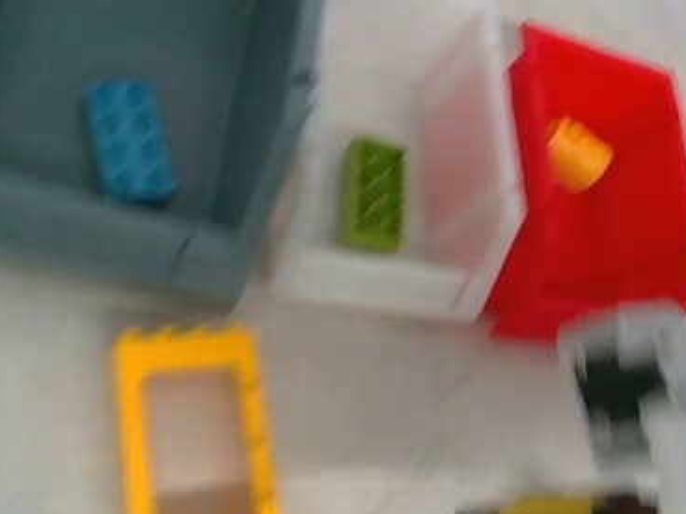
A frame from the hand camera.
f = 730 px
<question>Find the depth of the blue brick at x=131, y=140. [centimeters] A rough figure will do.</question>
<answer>36 centimeters</answer>
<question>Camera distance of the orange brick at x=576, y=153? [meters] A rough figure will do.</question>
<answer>0.48 meters</answer>
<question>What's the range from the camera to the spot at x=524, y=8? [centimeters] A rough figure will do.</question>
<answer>56 centimeters</answer>
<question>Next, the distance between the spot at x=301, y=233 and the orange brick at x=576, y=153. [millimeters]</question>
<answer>228 millimeters</answer>
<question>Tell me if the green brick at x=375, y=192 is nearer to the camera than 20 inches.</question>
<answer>yes</answer>
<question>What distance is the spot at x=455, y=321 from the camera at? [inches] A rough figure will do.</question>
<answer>17 inches</answer>
